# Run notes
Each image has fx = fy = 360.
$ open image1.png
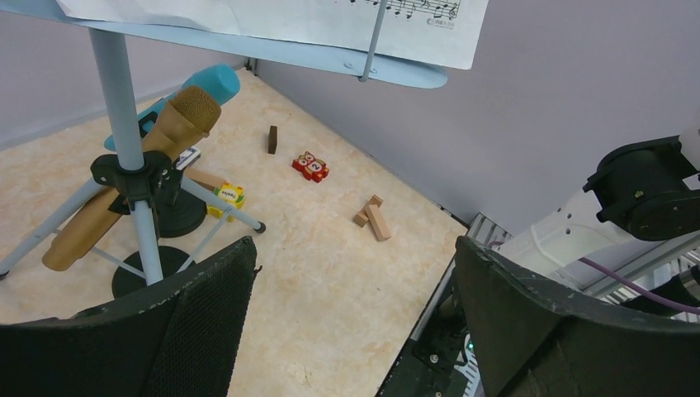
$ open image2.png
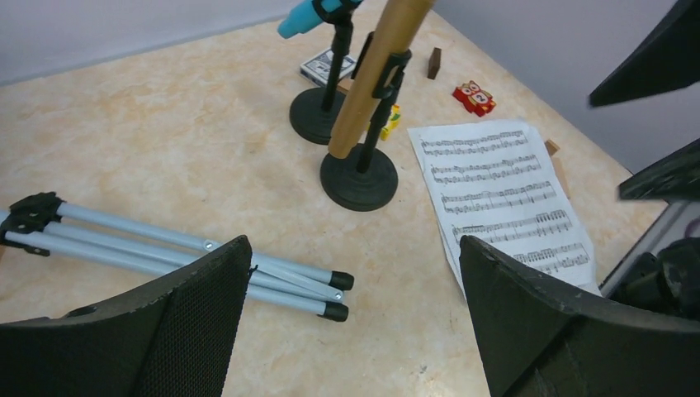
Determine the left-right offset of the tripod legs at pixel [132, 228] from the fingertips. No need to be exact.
Left by 0.22 m.

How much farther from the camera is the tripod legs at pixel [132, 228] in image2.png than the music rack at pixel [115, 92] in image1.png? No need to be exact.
0.11 m.

